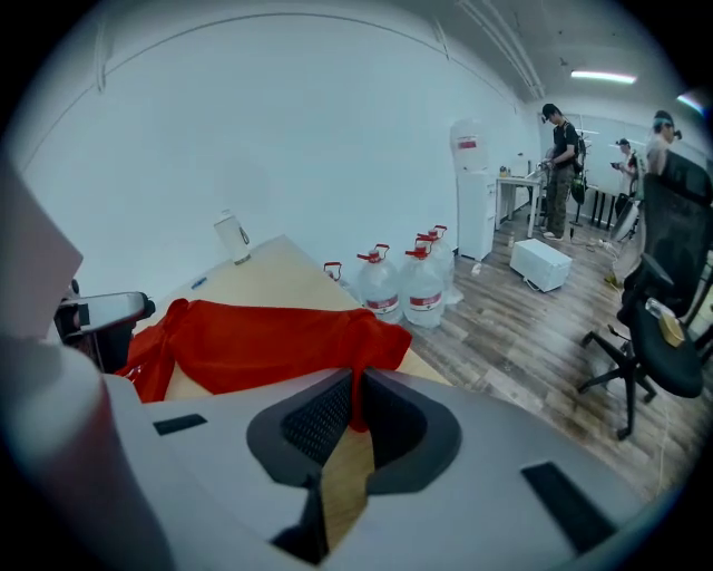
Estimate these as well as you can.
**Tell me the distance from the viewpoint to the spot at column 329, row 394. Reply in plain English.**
Roughly 7.7 centimeters.

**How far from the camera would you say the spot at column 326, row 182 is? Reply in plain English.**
81.6 centimeters or so.

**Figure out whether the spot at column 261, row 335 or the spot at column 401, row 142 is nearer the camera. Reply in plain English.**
The spot at column 261, row 335 sits closer.

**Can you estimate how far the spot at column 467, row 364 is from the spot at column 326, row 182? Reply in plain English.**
The distance is about 123.7 centimeters.

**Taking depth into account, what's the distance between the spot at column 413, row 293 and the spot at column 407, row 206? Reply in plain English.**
About 65.5 centimeters, straight-line.

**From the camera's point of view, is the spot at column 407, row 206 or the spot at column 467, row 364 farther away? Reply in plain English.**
The more distant is the spot at column 407, row 206.

